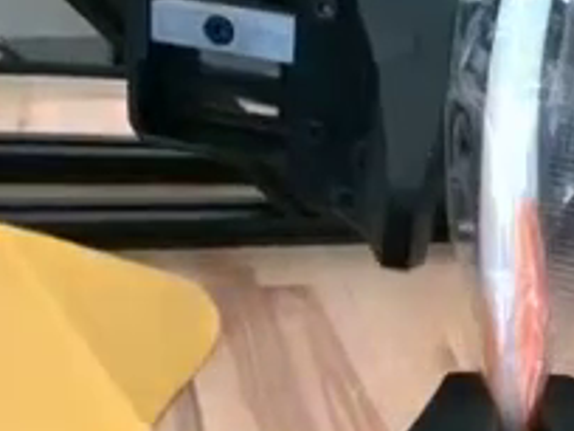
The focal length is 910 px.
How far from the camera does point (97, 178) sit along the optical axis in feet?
1.670

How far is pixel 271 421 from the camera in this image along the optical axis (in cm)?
41.2

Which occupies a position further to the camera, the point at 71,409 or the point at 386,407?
the point at 386,407

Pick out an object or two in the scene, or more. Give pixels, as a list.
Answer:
- toothbrush (524,170)

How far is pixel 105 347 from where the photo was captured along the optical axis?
379 mm

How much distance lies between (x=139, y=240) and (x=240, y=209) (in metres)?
0.057

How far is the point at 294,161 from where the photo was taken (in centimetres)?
18.7

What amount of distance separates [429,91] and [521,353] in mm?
48

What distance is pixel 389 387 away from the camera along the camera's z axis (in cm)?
44.0

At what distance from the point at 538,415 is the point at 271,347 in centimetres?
36.2

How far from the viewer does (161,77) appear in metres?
0.206

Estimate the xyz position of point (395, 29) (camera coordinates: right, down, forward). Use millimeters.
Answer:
(18, -30, 147)

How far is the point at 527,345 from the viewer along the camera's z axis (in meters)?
0.095

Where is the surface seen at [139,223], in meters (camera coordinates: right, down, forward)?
(-0.073, 0.005, 0.483)

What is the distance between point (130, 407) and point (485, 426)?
31.5cm

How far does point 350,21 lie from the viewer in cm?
17.1
